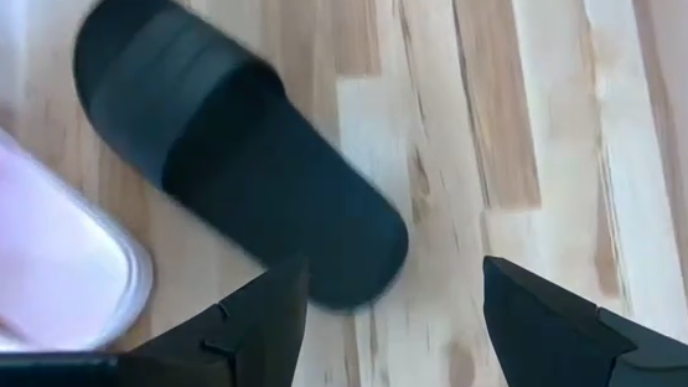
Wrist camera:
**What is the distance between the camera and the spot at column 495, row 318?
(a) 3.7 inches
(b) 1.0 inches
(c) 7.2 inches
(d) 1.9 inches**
(a) 3.7 inches

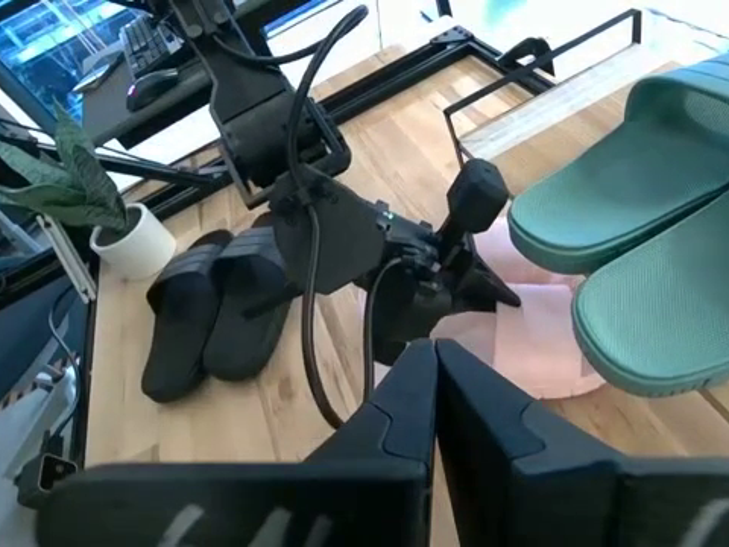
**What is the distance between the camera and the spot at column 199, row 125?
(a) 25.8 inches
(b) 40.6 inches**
(b) 40.6 inches

